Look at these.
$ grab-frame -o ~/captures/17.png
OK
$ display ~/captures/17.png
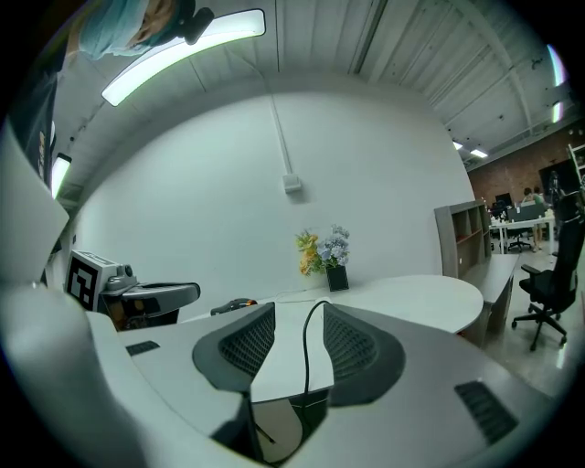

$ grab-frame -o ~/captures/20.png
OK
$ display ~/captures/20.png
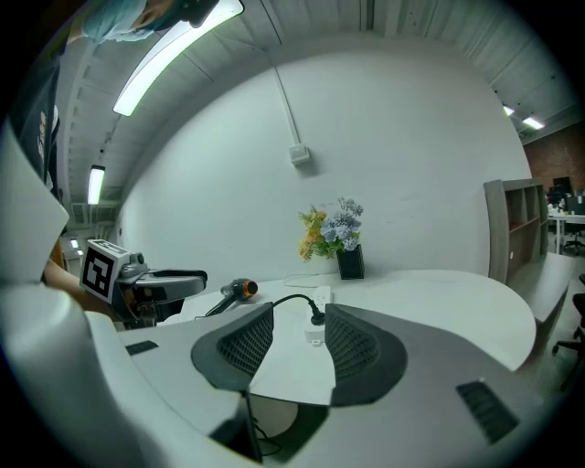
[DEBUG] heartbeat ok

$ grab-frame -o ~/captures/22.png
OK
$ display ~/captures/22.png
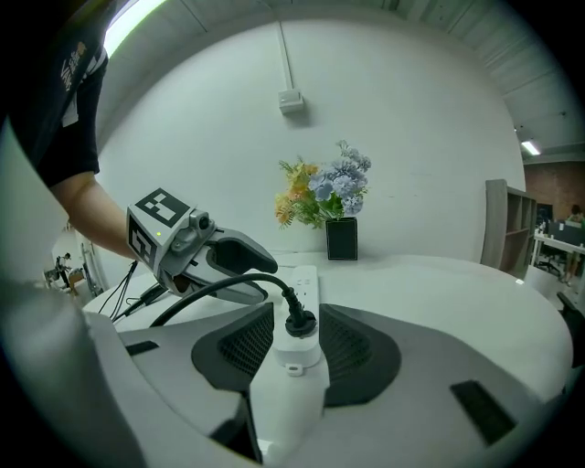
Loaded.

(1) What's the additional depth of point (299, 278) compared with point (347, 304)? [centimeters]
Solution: Roughly 5.1 centimetres.
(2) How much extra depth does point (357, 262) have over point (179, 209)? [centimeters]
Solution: Roughly 22.4 centimetres.
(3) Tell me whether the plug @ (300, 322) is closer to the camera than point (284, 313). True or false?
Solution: True.
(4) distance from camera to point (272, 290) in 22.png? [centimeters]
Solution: Roughly 28.8 centimetres.
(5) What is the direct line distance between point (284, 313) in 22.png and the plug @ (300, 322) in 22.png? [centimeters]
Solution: Roughly 4.9 centimetres.
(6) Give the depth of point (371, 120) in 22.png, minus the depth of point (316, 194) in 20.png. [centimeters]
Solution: -23.7 centimetres.
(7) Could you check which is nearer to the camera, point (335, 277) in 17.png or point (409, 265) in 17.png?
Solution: Point (335, 277) in 17.png.
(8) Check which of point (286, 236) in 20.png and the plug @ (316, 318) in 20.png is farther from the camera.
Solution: Point (286, 236) in 20.png.
